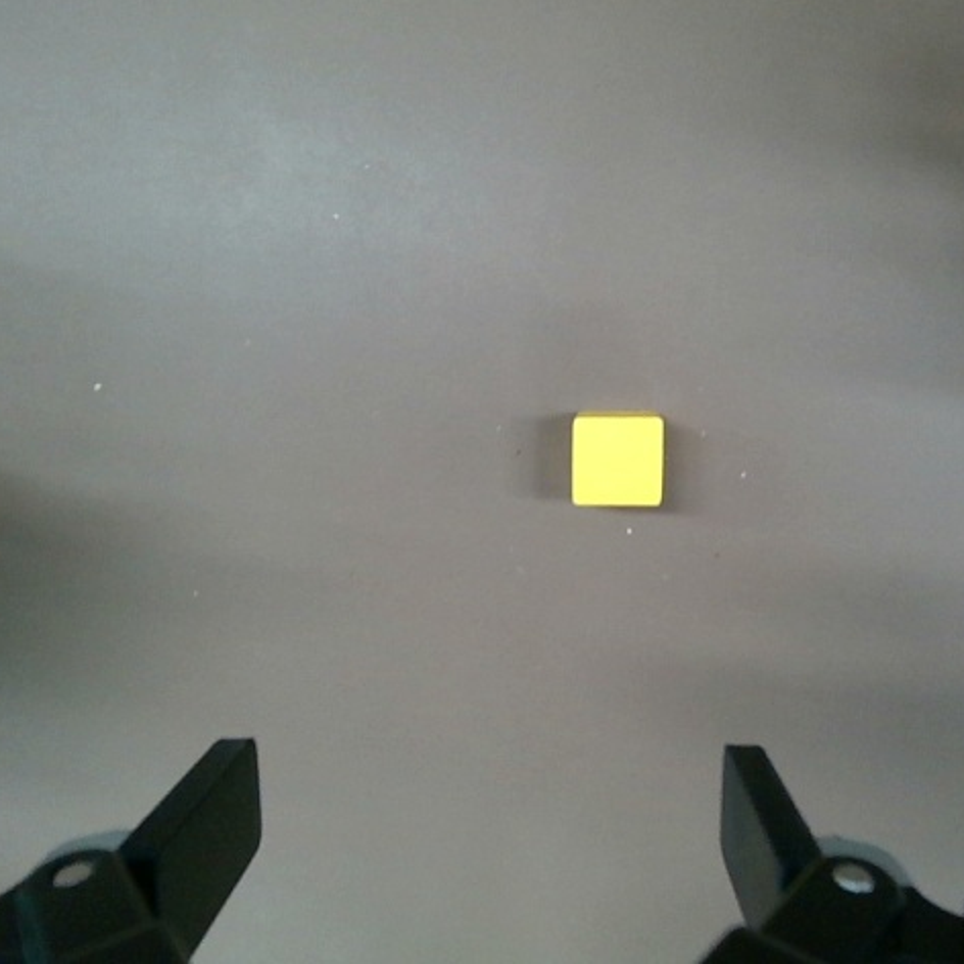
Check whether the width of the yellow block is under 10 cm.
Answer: yes
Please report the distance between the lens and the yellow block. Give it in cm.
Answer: 44.0
